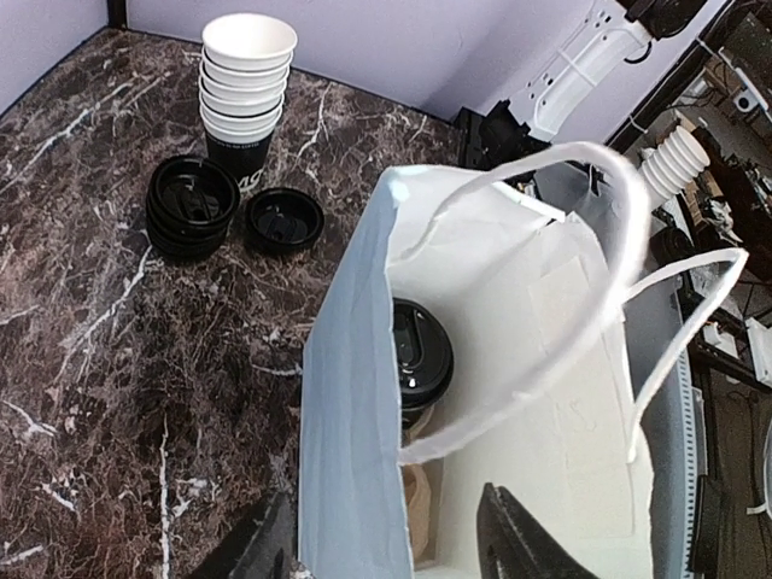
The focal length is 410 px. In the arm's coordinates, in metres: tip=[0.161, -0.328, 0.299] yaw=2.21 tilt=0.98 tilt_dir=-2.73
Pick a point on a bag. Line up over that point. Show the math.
Bag: pixel (513, 274)
Going straight down, the gripper lands at: (284, 507)
Gap right in the image ≈ 0.123 m
Gap up in the image ≈ 0.143 m
Image right, in the arm's axes = (cos(yaw), sin(yaw)) = (cos(2.21), sin(2.21)) = (-0.597, 0.803)
Image up, in the arm's axes = (-sin(yaw), cos(yaw)) = (-0.803, -0.597)
Move = gap right × image right + gap up × image up = 0.123 × (-0.597, 0.803) + 0.143 × (-0.803, -0.597) = (-0.188, 0.013) m
Goal = tip + move = (0.161, -0.328) + (-0.188, 0.013) = (-0.027, -0.315) m
Length of the move = √((-0.188)² + 0.013²) = 0.188 m
Lined up before moving (within 0.02 m)? 0.188 ≥ 0.02, so no
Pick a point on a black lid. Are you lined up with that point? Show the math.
Black lid: pixel (285, 220)
Going straight down, the gripper lands at: (284, 507)
Gap right in the image ≈ -0.024 m
Gap up in the image ≈ 0.302 m
Image right, in the arm's axes = (cos(yaw), sin(yaw)) = (cos(2.21), sin(2.21)) = (-0.597, 0.803)
Image up, in the arm's axes = (-sin(yaw), cos(yaw)) = (-0.803, -0.597)
Move = gap right × image right + gap up × image up = -0.024 × (-0.597, 0.803) + 0.302 × (-0.803, -0.597) = (-0.228, -0.200) m
Goal = tip + move = (0.161, -0.328) + (-0.228, -0.200) = (-0.067, -0.528) m
Length of the move = √((-0.228)² + (-0.200)²) = 0.303 m
Lined up (within 0.02 m)? 0.303 ≥ 0.02, so no
